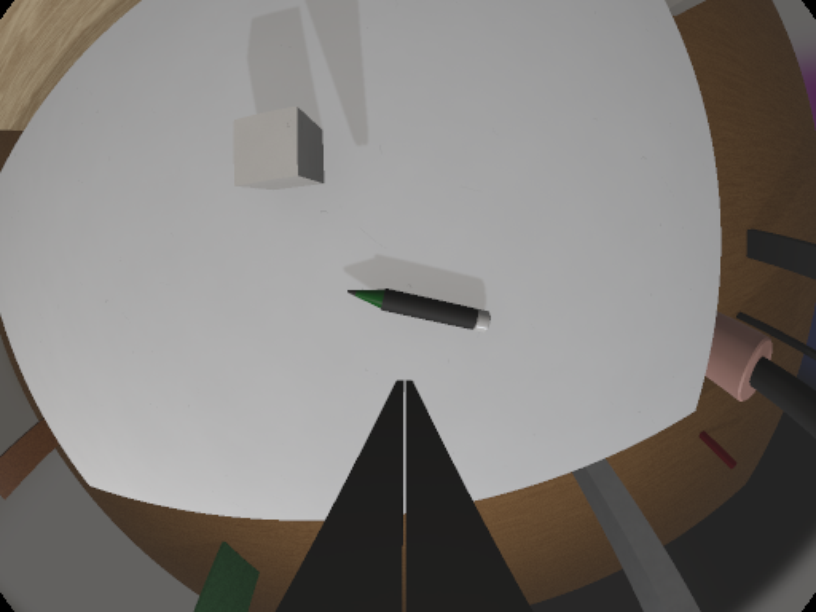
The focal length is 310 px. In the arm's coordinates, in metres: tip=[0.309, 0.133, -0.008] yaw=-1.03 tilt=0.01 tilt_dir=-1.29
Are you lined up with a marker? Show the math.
Marker: pixel (426, 308)
Going straight down, the gripper lands at: (403, 332)
Gap right in the picture ≈ 0.013 m
Gap up in the picture ≈ 0.019 m
Picture right, in the arm's axes = (cos(yaw), sin(yaw)) = (cos(-1.03), sin(-1.03)) = (0.515, -0.857)
Picture up, in the arm's axes = (-sin(yaw), cos(yaw)) = (0.857, 0.515)
Move = gap right × picture right + gap up × picture up = 0.013 × (0.515, -0.857) + 0.019 × (0.857, 0.515) = (0.023, -0.001) m
Target = tip + move = (0.309, 0.133) + (0.023, -0.001) = (0.332, 0.132) m
Distance to move = √(0.023² + (-0.001)²) = 0.023 m
Lined up (within 0.02 m)? 0.023 ≥ 0.02, so no
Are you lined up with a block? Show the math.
Block: pixel (278, 150)
Going straight down, the gripper lands at: (403, 332)
Gap right in the picture ≈ -0.055 m
Gap up in the picture ≈ 0.102 m
Picture right, in the arm's axes = (cos(yaw), sin(yaw)) = (cos(-1.03), sin(-1.03)) = (0.515, -0.857)
Picture up, in the arm's axes = (-sin(yaw), cos(yaw)) = (0.857, 0.515)
Move = gap right × picture right + gap up × picture up = -0.055 × (0.515, -0.857) + 0.102 × (0.857, 0.515) = (0.059, 0.100) m
Target = tip + move = (0.309, 0.133) + (0.059, 0.100) = (0.368, 0.233) m
Distance to move = √(0.059² + 0.100²) = 0.116 m
Lined up (within 0.02 m)? 0.116 ≥ 0.02, so no
